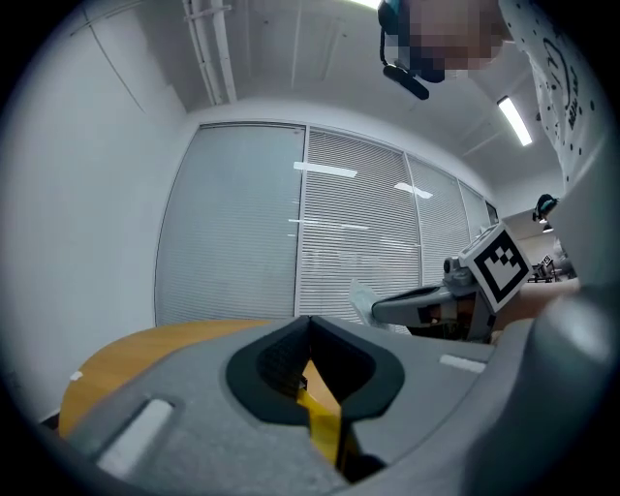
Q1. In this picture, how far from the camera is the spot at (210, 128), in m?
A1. The spot at (210, 128) sits about 1.057 m away.

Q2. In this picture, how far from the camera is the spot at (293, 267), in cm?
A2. It's about 97.9 cm away.

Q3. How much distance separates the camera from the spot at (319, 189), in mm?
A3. The depth is 1095 mm.

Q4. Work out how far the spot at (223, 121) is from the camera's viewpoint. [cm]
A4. Estimated at 105.9 cm.

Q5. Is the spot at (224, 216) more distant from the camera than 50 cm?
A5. Yes

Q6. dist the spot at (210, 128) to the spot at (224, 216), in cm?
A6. approx 103.9 cm

